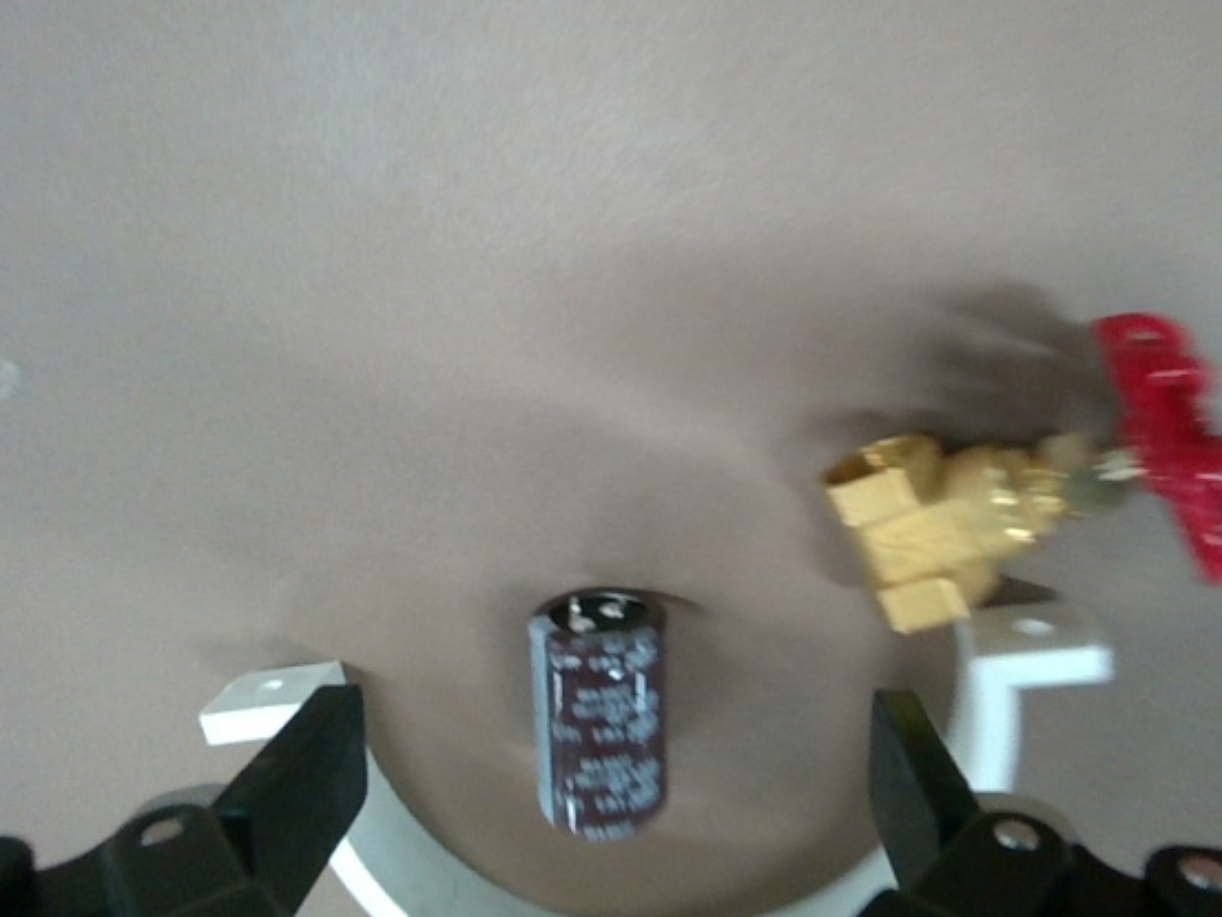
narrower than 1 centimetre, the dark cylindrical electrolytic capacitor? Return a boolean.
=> False
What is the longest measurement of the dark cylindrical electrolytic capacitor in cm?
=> Around 5.3 centimetres
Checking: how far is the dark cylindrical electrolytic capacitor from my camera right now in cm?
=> Around 17.9 centimetres
